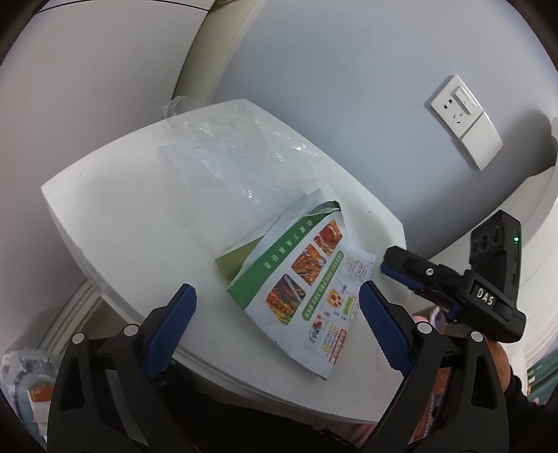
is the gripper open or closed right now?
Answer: The gripper's jaws are open.
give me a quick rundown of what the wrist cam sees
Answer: A white surface stands against grey walls, with a printed packet and some clear plastic lying on it. Black gripper fingers reach in from the bottom, and a black device is held in a hand on the right. A white plate is mounted on the wall behind.
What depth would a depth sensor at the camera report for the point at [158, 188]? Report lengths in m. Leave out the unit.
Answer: 0.14
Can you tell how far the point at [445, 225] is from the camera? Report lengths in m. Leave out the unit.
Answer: 0.37
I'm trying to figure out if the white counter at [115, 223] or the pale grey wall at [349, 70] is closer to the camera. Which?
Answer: white counter
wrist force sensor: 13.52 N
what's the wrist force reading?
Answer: 13.52 N
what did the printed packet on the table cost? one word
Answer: Unknown
